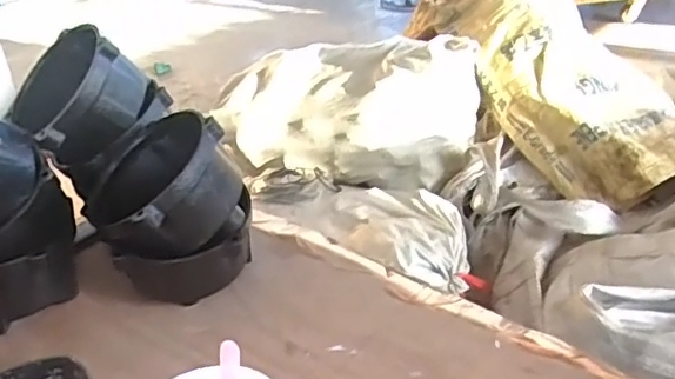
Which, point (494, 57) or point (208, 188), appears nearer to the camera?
point (208, 188)

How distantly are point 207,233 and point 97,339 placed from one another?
0.139 meters

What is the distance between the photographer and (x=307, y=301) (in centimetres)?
58.4

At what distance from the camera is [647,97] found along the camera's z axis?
1.634 meters

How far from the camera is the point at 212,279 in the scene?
601 millimetres

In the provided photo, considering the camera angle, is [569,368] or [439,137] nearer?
[569,368]

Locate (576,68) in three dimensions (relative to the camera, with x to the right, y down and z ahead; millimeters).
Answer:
(624, -314, 1719)

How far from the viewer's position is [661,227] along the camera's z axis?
55.19 inches

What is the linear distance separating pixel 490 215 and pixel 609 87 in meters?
0.463

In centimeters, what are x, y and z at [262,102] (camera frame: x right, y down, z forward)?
(-20.3, -23.5, 179.2)

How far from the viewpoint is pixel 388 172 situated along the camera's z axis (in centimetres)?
163.5

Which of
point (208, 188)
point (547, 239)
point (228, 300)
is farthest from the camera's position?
point (547, 239)

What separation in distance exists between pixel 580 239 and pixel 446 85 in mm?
464

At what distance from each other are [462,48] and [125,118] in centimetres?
109.6

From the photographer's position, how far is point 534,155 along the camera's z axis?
155.0cm

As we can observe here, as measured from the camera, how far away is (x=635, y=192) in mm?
1432

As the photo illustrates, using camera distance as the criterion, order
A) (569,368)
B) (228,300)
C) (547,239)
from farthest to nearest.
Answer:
(547,239) → (228,300) → (569,368)

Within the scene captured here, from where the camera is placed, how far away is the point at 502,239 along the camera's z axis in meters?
1.507

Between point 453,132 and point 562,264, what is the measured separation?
416 millimetres

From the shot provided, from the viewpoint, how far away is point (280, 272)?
0.622m

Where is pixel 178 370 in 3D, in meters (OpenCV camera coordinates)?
(-0.129, 0.146, 0.535)

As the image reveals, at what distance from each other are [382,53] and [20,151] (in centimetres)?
125.9

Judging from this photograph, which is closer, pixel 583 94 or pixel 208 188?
pixel 208 188
